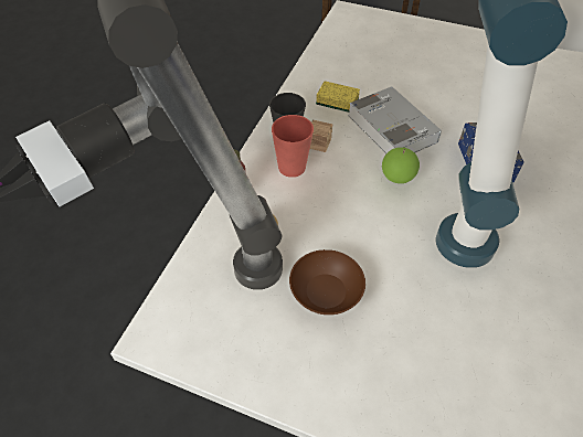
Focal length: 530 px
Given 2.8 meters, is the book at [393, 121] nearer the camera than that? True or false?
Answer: True.
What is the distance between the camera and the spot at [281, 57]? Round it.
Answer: 2.66 meters.
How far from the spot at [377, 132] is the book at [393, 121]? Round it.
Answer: 0.05 meters.
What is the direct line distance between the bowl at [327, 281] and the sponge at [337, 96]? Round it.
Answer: 0.49 meters.
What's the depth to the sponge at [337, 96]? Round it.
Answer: 1.24 meters.
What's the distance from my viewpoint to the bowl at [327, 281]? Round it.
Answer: 0.96 meters.
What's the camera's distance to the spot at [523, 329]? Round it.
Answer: 0.91 meters.
